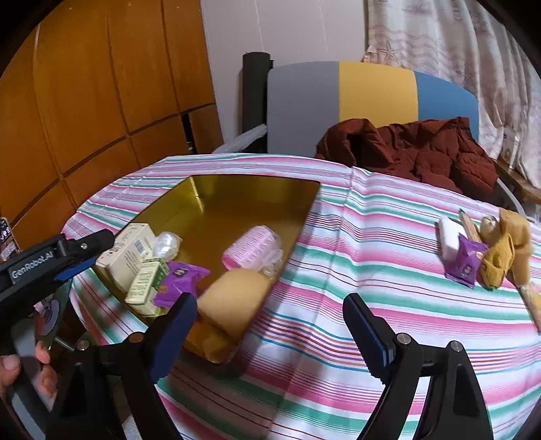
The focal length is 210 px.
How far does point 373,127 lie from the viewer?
46.8cm

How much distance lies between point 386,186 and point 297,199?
0.205 meters

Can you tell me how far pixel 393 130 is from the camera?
66.5 cm

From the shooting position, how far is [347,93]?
0.729m

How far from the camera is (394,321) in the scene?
17.3 cm

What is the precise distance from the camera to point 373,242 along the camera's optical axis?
0.264 meters

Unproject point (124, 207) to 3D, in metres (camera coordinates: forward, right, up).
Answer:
(0.468, -0.395, 0.082)

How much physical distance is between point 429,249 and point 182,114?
1.305m

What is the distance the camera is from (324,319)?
19.1cm

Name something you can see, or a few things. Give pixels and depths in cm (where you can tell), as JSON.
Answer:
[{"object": "striped tablecloth", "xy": [338, 304], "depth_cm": 20.6}, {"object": "purple packet", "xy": [180, 279], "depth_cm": 19.9}, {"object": "tan sponge-like roll", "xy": [233, 301], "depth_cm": 16.8}, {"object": "mustard cloth toy", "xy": [503, 250]}, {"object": "cream box", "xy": [130, 252], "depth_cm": 24.2}, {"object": "green-and-cream carton", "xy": [144, 282], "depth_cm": 20.3}]

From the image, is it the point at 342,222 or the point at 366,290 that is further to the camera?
the point at 342,222

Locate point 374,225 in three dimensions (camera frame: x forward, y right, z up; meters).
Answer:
(0.289, 0.162, 0.017)

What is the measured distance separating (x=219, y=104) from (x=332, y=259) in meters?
1.473

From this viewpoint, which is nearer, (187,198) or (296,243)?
(296,243)

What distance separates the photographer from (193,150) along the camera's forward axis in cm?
118.0

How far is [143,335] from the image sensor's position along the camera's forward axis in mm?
69

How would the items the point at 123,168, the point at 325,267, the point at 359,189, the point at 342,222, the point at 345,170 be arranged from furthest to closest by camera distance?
1. the point at 123,168
2. the point at 345,170
3. the point at 359,189
4. the point at 342,222
5. the point at 325,267

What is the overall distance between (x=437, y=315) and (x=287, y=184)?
0.282m
